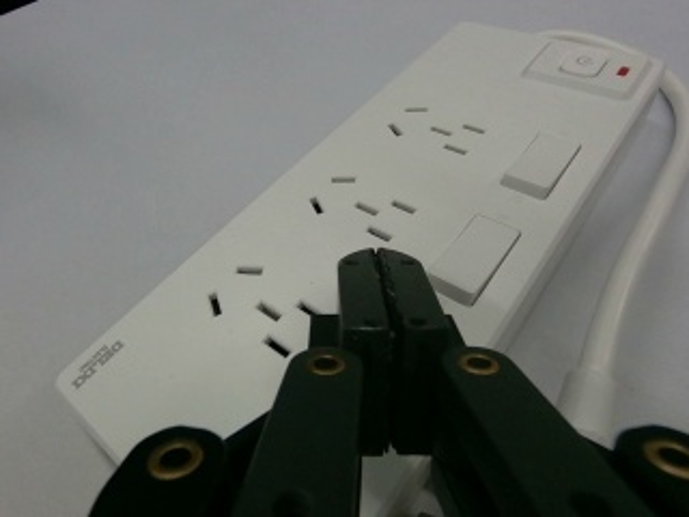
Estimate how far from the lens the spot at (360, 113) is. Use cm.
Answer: 17.4
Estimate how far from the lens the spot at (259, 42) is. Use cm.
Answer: 27.6
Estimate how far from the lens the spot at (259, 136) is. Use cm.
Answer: 21.5
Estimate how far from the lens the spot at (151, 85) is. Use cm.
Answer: 25.8
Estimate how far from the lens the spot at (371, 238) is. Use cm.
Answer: 13.4
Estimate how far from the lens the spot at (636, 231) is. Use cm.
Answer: 12.9
